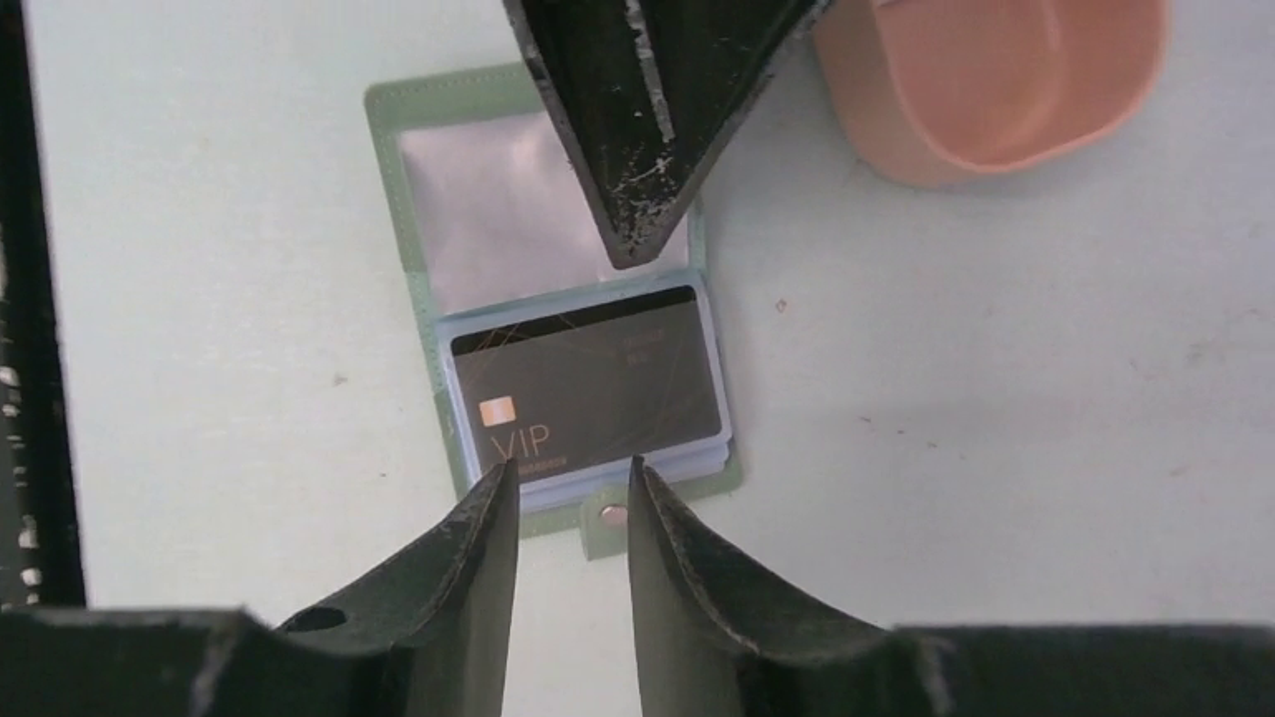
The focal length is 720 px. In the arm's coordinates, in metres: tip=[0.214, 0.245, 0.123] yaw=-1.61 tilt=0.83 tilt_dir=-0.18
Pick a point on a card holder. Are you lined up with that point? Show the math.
Card holder: pixel (507, 269)
Where the gripper would land, going straight down: (530, 426)
Error right in the picture ≈ -0.007 m
Error up in the picture ≈ 0.053 m
Picture right, in the arm's axes = (cos(yaw), sin(yaw)) = (cos(-1.61), sin(-1.61)) = (-0.039, -0.999)
Picture up, in the arm's axes = (-sin(yaw), cos(yaw)) = (0.999, -0.039)
Move = error right · picture right + error up · picture up = -0.007 · (-0.039, -0.999) + 0.053 · (0.999, -0.039) = (0.053, 0.005) m
Goal = tip + move = (0.214, 0.245) + (0.053, 0.005) = (0.267, 0.250) m
Distance to move = √(0.053² + 0.005²) = 0.053 m
Lined up (within 0.02 m)? 0.053 ≥ 0.02, so no
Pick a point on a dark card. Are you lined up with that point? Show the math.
Dark card: pixel (585, 380)
Where the gripper would land, going straight down: (530, 426)
Error right in the picture ≈ 0.018 m
Error up in the picture ≈ 0.016 m
Picture right, in the arm's axes = (cos(yaw), sin(yaw)) = (cos(-1.61), sin(-1.61)) = (-0.039, -0.999)
Picture up, in the arm's axes = (-sin(yaw), cos(yaw)) = (0.999, -0.039)
Move = error right · picture right + error up · picture up = 0.018 · (-0.039, -0.999) + 0.016 · (0.999, -0.039) = (0.015, -0.019) m
Goal = tip + move = (0.214, 0.245) + (0.015, -0.019) = (0.229, 0.226) m
Distance to move = √(0.015² + (-0.019)²) = 0.024 m
Lined up (within 0.02 m)? 0.024 ≥ 0.02, so no
